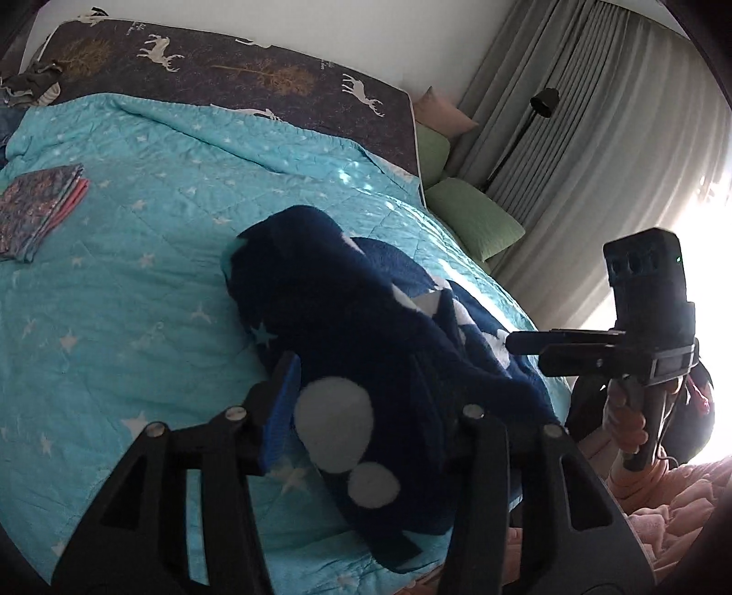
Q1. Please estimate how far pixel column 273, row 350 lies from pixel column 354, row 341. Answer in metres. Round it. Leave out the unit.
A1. 0.06

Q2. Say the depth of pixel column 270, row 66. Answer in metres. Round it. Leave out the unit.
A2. 0.84

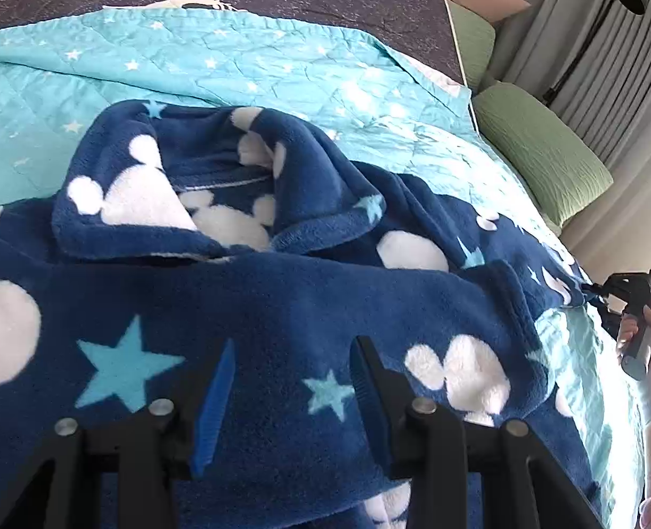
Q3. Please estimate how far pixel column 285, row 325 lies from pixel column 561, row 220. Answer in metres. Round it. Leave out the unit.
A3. 0.95

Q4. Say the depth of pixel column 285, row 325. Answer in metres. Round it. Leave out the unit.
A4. 0.15

